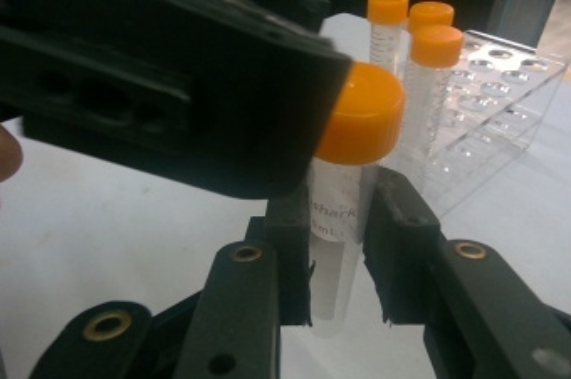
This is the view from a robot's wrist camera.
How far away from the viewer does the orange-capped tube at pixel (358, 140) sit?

Roughly 6.7 centimeters

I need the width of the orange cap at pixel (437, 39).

Roughly 2.0 centimeters

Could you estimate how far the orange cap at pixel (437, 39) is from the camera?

Roughly 14.8 centimeters

